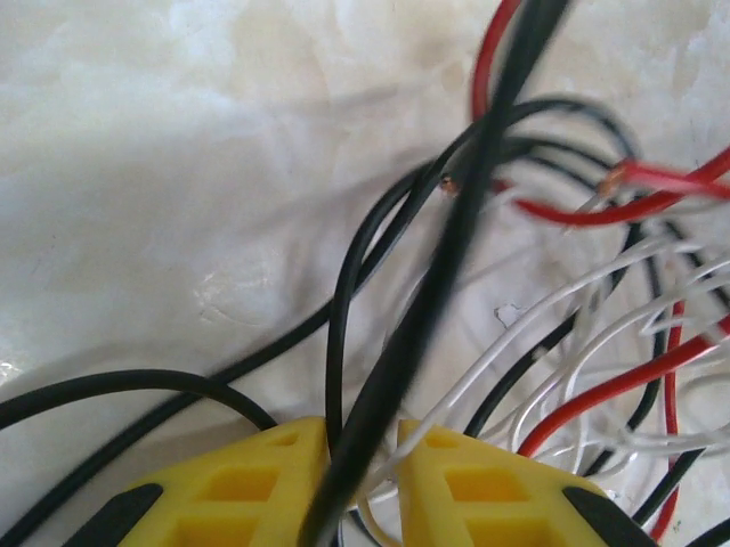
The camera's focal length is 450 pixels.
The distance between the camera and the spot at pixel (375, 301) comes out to 11 centimeters.
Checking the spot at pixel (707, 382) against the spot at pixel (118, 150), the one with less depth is the spot at pixel (118, 150).
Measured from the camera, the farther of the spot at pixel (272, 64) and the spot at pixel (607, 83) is the spot at pixel (607, 83).
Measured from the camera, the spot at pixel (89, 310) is 8 centimeters away.
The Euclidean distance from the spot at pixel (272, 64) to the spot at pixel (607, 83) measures 12 centimeters.
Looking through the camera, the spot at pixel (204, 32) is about 9 centimeters away.
